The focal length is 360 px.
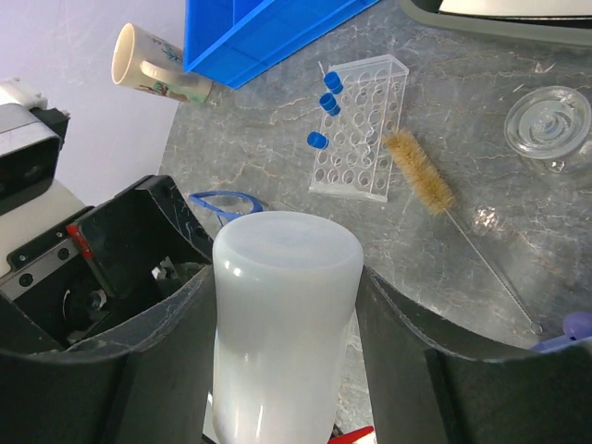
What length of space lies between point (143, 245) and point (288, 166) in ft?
0.899

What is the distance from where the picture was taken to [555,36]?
210mm

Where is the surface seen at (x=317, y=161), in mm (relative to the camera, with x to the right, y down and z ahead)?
(25, -64, 380)

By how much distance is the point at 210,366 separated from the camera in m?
0.117

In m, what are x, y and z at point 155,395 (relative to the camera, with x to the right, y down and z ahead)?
(-0.027, 0.034, 0.071)

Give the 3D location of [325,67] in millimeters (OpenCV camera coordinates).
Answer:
(37, -185, 430)

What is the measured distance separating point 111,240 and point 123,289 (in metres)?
0.028

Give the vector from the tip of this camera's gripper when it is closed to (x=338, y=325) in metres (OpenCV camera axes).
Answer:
(0.018, 0.016, -0.019)

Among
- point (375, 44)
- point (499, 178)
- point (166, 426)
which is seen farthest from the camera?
point (375, 44)

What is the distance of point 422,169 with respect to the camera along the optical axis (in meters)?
0.309

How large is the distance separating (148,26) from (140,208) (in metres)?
0.599

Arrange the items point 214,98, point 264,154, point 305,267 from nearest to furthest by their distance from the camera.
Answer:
point 305,267 → point 264,154 → point 214,98

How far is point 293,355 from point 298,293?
25mm

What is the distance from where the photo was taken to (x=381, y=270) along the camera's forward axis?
35.0 centimetres

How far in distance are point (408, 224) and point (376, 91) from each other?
0.128m

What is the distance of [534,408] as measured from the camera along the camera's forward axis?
4.4 cm

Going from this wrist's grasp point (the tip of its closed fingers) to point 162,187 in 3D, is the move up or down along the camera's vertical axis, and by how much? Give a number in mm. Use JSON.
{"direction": "up", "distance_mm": 42}

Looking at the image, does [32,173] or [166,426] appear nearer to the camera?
[166,426]

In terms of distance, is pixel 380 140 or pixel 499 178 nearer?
pixel 499 178

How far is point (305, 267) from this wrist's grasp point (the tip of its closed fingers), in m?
0.032

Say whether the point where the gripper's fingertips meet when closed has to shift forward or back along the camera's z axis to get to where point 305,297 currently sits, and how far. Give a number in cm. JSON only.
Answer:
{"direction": "back", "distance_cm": 3.1}

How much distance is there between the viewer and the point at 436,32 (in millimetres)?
331

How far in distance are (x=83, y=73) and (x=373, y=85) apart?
55.0cm

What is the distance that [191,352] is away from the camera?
0.311ft

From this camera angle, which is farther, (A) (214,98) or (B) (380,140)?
(A) (214,98)

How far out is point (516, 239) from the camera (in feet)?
0.886

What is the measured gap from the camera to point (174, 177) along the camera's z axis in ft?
2.250
